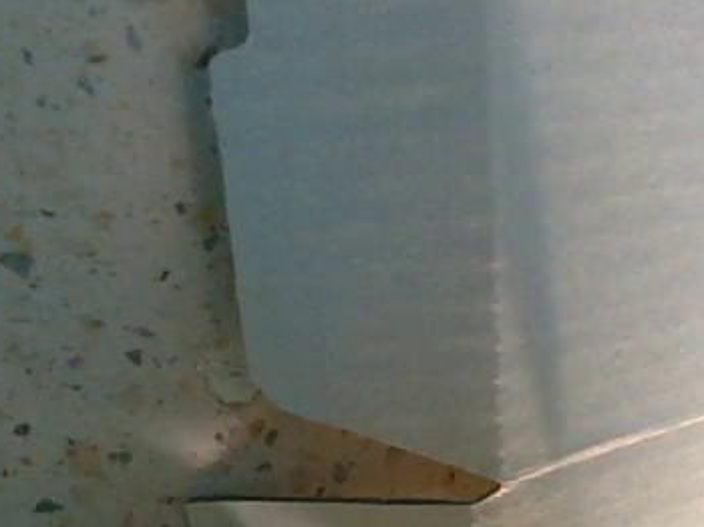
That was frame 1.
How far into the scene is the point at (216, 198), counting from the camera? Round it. 8 cm
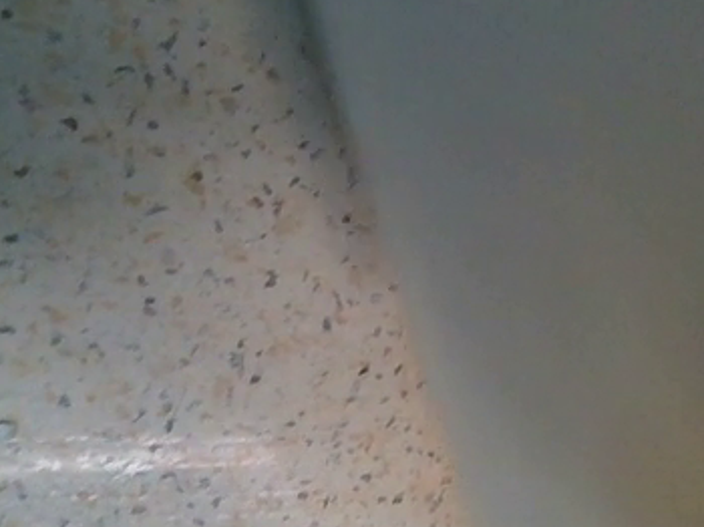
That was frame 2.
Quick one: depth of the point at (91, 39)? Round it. 13 cm
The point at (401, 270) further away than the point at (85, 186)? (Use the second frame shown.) Yes
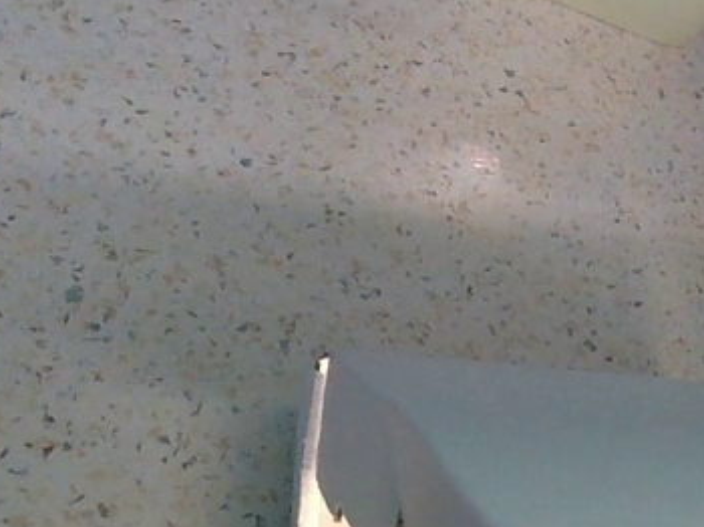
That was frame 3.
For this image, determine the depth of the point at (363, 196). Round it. 24 cm
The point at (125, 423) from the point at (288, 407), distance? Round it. 4 cm
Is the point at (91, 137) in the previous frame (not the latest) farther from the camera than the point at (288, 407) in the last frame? No
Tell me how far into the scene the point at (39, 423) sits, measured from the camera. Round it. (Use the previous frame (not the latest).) 14 cm
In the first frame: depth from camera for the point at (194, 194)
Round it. 8 cm
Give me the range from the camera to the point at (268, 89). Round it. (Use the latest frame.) 25 cm
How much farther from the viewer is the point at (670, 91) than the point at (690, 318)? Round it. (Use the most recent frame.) 5 cm
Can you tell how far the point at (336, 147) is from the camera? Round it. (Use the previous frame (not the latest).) 16 cm
